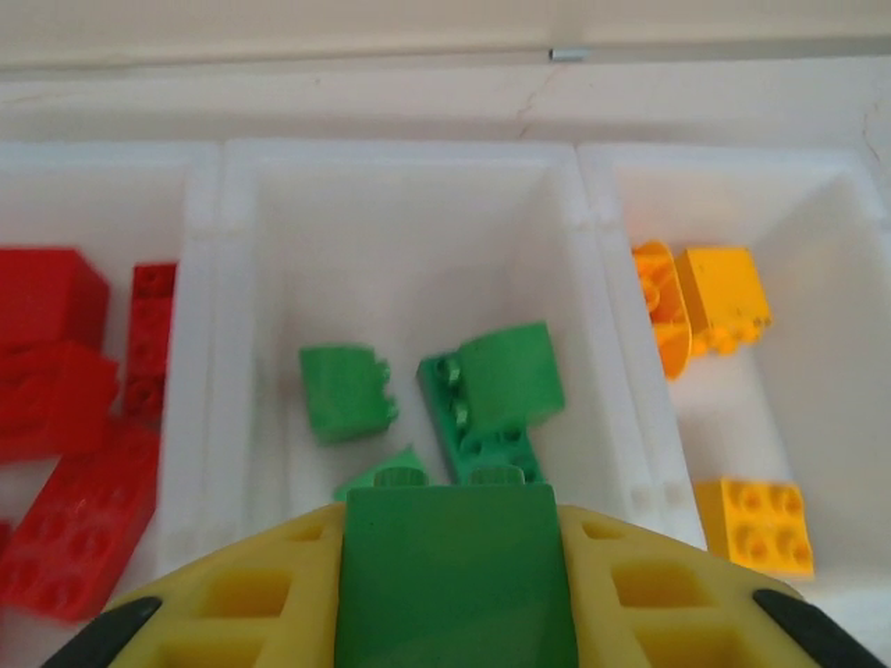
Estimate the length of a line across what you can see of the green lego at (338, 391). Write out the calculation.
True span: about 3.1 cm
Edges: (305, 397), (385, 383)
Span in the image = sqrt((385 - 305)^2 + (397 - 383)^2) = 81 px
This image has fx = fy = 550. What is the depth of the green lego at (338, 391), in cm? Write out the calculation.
Distance = focal length * true span / span in the image = 550 * 3.1 / 81 = 21.0 cm
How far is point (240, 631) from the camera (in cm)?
5.8
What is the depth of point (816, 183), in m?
0.22
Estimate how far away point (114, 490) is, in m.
0.19
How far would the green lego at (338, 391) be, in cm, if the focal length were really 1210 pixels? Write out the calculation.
Distance = focal length * true span / span in the image = 1210 * 3.1 / 81 = 46.3 cm
